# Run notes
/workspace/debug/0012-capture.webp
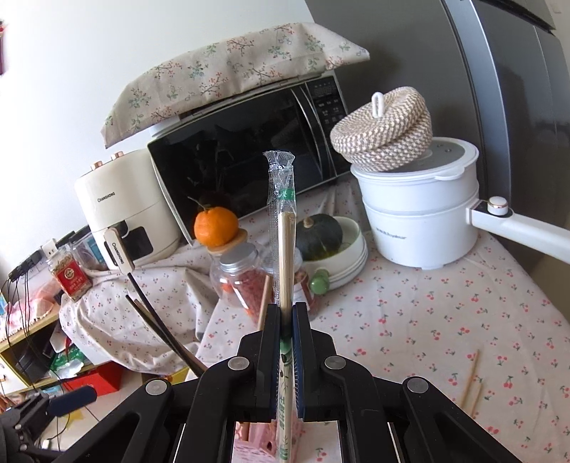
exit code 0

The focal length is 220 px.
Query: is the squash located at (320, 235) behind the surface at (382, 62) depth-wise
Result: No
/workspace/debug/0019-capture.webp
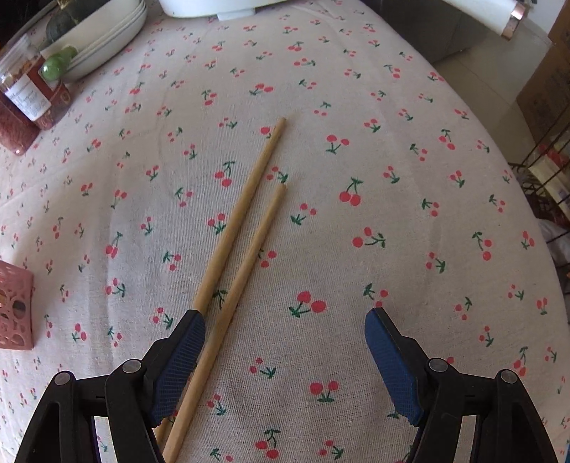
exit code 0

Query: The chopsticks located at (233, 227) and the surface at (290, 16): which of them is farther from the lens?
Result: surface at (290, 16)
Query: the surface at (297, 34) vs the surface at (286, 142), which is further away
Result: surface at (297, 34)
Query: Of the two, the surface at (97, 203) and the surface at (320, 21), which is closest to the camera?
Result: surface at (97, 203)
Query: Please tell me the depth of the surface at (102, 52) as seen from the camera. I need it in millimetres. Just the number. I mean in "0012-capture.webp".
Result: 571
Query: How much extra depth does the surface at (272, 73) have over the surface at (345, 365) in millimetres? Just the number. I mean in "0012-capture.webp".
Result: 403
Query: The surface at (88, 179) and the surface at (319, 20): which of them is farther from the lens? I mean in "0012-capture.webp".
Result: surface at (319, 20)
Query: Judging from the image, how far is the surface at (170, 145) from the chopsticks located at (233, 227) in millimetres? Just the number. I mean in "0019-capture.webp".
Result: 84
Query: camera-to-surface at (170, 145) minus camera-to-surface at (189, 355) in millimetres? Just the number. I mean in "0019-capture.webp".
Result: 69
